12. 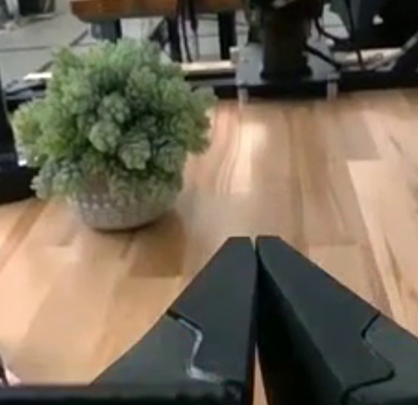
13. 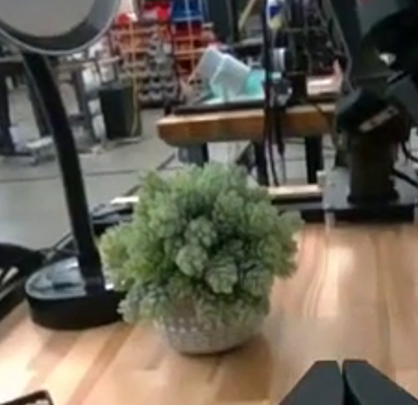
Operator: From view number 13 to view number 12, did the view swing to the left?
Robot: no
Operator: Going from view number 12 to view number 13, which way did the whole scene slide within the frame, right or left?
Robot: right
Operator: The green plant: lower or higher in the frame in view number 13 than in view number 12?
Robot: lower
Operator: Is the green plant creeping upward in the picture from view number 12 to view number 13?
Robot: no
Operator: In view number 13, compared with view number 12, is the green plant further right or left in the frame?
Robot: right
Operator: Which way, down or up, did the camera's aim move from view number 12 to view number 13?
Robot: up
